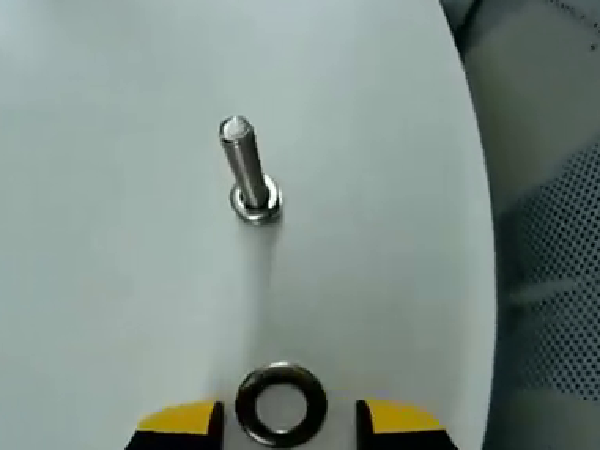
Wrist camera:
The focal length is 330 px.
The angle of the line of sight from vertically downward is 18 degrees.
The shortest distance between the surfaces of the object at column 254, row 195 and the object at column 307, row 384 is 2.3 inches.
